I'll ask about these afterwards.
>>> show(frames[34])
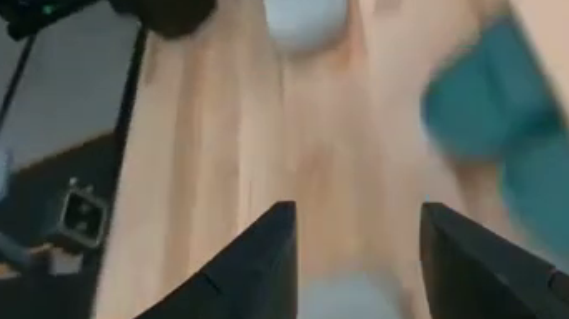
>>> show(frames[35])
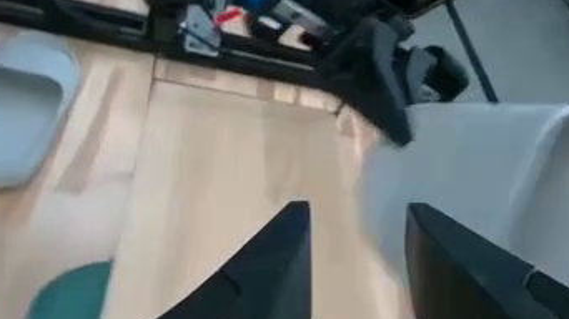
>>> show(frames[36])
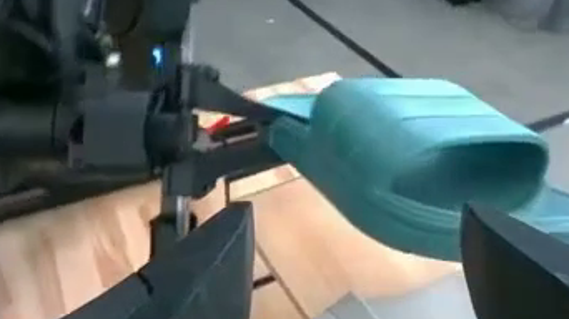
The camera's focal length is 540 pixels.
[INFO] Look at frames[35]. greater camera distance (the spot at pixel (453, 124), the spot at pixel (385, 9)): the spot at pixel (385, 9)
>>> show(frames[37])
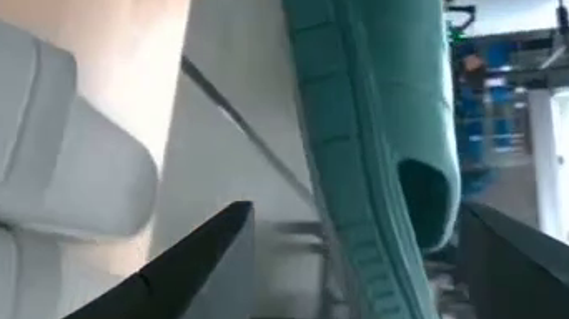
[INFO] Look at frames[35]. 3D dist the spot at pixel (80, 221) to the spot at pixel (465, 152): 0.468 metres
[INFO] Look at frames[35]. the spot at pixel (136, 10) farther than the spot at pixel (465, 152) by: 0.627 metres
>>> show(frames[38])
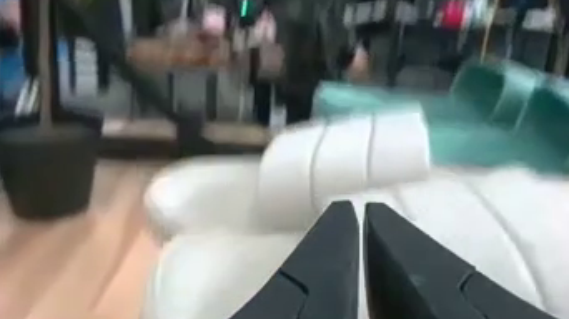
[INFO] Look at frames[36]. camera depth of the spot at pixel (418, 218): 0.244 metres
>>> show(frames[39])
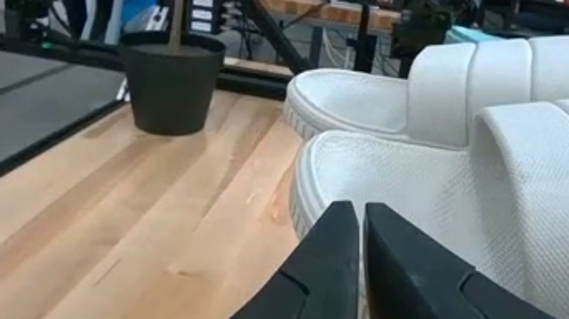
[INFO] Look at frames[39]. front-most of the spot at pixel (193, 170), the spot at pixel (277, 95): the spot at pixel (193, 170)
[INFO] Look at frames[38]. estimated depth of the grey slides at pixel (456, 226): 0.159 metres
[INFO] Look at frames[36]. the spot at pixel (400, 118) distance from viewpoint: 0.258 metres
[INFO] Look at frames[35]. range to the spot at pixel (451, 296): 0.082 metres
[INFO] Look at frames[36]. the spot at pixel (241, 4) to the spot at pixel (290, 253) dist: 3.268 metres
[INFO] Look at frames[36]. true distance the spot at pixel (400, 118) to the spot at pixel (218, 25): 3.189 metres
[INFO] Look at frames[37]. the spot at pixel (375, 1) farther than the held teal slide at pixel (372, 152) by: 0.028 metres
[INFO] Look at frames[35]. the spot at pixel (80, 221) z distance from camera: 0.603 metres
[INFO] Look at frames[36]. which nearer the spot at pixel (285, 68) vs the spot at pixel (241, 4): the spot at pixel (285, 68)
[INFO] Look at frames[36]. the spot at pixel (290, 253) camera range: 0.532 metres
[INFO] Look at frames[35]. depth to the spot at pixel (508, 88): 2.707 metres
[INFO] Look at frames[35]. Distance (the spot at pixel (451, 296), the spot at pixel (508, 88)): 2.883 metres
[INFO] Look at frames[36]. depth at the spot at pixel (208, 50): 3.039 metres
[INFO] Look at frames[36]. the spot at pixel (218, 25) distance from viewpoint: 3.312 metres
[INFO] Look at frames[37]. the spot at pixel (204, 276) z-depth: 0.073 metres
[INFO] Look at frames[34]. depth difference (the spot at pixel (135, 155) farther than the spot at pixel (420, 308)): 0.222 metres
